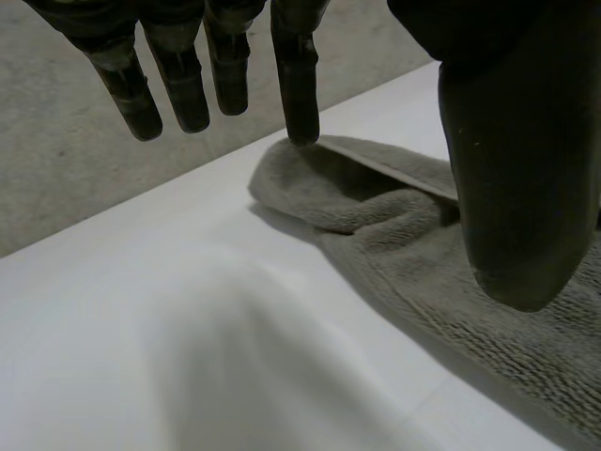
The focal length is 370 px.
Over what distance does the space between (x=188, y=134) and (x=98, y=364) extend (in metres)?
0.429

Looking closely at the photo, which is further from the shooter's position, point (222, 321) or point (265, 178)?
point (265, 178)

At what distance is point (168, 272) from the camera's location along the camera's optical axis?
34.8 cm

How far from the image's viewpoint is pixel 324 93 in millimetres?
724

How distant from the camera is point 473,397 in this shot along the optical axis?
0.168 m

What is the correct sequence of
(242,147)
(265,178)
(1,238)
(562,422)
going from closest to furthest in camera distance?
(562,422) → (265,178) → (1,238) → (242,147)

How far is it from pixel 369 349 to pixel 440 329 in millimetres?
41

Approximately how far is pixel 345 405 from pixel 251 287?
0.424 ft

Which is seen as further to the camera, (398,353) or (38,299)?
(38,299)

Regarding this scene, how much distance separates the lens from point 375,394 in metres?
0.184

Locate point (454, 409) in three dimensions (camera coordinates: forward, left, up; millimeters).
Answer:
(167, -69, -82)

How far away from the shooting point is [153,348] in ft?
0.863

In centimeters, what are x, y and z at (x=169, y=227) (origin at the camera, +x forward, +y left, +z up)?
(43.7, 15.7, 0.1)

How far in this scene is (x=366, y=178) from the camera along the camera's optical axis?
321 mm

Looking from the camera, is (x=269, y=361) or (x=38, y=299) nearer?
(x=269, y=361)

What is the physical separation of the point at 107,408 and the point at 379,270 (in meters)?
0.191

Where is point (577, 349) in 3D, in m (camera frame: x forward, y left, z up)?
(0.160, -0.121, -0.053)

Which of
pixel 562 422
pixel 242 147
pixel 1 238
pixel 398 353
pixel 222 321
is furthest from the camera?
pixel 242 147

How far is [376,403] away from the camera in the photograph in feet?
0.588

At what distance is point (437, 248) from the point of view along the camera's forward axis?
24.1cm

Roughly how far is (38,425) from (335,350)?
19.5cm

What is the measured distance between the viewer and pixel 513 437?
0.492 ft

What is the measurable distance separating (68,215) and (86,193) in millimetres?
43
